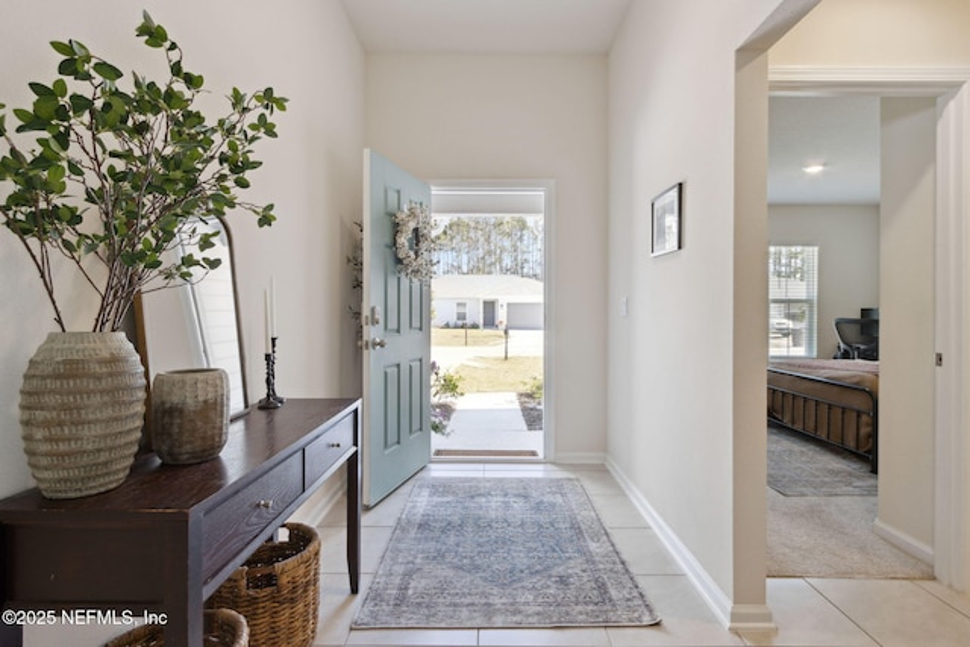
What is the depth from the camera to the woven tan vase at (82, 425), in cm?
84.2
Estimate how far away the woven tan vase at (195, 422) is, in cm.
106.4
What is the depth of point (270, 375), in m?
1.79
